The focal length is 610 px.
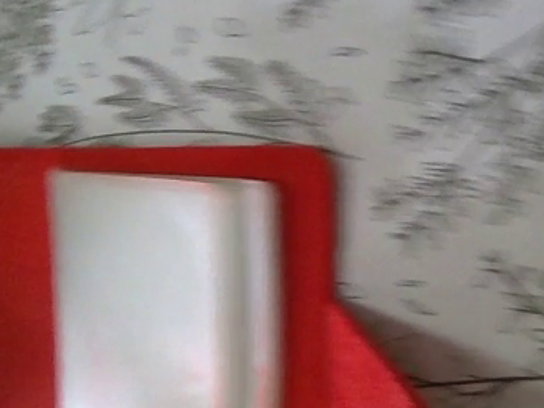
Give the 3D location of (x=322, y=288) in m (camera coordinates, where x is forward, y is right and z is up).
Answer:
(0.118, 0.010, -0.017)

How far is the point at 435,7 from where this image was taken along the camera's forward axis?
105 millimetres

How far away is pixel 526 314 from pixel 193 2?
95 millimetres

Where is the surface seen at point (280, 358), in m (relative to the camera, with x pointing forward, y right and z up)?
(0.123, 0.002, -0.032)

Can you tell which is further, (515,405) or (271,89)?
(271,89)

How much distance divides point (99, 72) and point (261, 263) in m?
0.07

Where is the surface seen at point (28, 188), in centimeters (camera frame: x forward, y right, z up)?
(17.2, -6.7, 0.4)

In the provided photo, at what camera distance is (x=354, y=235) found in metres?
0.12

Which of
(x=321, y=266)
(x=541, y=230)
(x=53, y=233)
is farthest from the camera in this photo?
(x=53, y=233)

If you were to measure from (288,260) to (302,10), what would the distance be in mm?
49

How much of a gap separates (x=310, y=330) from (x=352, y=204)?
27mm

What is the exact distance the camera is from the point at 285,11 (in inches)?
4.87

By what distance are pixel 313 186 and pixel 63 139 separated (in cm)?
8.3

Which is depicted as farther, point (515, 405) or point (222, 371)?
point (222, 371)

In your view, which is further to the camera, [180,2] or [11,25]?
[11,25]

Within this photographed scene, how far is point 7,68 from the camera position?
185 millimetres

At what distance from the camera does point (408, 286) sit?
10.9 cm

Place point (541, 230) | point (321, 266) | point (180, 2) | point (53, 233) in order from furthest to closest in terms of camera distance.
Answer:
point (53, 233), point (180, 2), point (321, 266), point (541, 230)

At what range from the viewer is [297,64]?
122mm

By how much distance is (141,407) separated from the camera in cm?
14.3

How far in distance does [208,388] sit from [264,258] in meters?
0.03

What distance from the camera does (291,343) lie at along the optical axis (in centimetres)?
12.2

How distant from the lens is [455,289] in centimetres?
10.4
